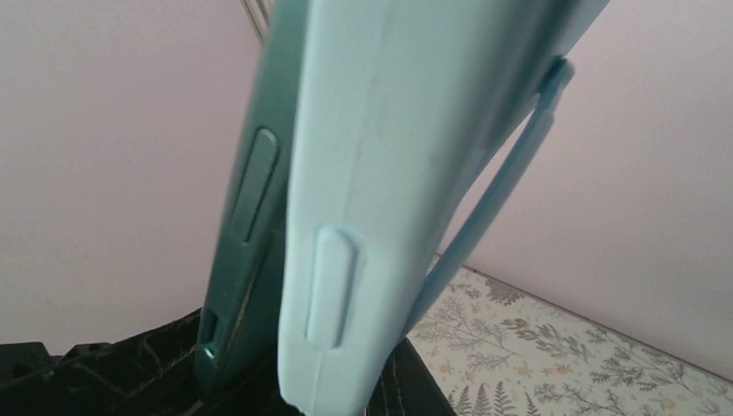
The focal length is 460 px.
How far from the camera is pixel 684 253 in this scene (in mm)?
408

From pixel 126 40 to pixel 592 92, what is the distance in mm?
544

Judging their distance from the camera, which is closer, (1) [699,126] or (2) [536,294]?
(1) [699,126]

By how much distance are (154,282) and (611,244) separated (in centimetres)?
60.4

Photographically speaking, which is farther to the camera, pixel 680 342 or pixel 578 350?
pixel 578 350

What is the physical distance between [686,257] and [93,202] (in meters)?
0.67

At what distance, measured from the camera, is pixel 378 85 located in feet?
0.14

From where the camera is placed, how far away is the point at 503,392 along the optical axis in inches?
20.13

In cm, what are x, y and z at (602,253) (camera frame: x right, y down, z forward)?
(24.0, 4.6, 47.9)

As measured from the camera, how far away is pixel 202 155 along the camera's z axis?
0.68 meters

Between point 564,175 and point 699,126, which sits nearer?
point 699,126

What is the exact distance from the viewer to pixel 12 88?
516 millimetres

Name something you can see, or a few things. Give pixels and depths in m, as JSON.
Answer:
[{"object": "phone case", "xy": [396, 132], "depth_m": 0.045}]

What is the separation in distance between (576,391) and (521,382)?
55 millimetres

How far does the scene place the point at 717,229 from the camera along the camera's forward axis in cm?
37.2

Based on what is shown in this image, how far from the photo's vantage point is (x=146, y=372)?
9.7cm

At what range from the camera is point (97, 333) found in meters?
0.65

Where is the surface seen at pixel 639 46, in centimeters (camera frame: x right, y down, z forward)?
(19.3, -11.4, 33.0)
